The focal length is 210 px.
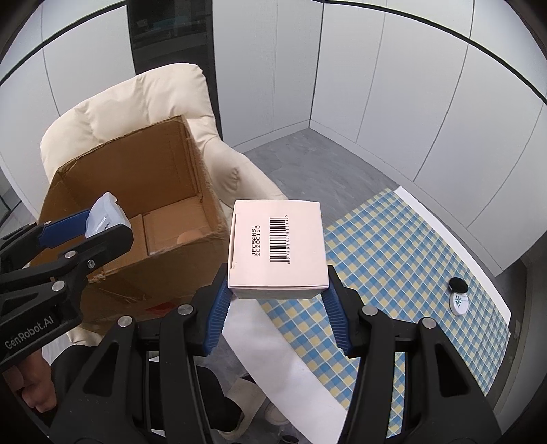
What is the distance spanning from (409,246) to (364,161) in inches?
42.93

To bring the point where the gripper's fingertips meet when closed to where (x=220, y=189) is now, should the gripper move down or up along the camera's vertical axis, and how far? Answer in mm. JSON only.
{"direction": "up", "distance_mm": 96}

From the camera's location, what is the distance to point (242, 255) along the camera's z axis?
4.08 inches

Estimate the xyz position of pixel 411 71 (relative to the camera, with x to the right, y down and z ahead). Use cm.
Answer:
(71.1, -75.1, 71.8)

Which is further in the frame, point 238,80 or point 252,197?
point 238,80

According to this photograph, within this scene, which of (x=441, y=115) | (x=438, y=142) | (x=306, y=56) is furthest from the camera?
(x=306, y=56)

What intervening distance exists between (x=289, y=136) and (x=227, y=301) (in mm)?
1509

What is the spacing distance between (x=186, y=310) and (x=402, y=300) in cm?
37.1

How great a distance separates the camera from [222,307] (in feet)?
0.298

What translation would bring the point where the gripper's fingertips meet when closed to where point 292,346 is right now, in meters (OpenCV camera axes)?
(0.025, 0.156, 0.137)

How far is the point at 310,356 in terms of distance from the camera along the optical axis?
0.256m

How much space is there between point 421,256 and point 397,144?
96.0cm

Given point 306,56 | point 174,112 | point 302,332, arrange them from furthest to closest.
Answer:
point 306,56 > point 174,112 > point 302,332

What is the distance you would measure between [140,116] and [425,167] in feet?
4.399

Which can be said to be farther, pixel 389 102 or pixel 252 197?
pixel 389 102

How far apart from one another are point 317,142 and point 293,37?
0.767 metres

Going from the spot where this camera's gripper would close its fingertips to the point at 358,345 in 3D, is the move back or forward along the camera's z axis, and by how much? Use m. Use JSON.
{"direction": "back", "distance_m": 0.067}

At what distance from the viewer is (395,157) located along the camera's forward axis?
1106 mm

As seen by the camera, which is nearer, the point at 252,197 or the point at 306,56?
the point at 252,197

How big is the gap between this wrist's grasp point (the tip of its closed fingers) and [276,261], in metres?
0.031

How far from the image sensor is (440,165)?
0.874 metres

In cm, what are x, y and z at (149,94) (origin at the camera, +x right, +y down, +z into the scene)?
(-32.5, -31.6, 40.9)

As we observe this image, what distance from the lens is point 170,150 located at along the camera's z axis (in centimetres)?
36.5

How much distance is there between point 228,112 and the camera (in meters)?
1.043

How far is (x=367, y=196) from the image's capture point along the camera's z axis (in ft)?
3.633

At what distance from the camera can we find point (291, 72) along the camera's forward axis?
108.8 centimetres

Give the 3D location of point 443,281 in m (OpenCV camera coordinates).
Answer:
(0.359, 0.139, 0.322)
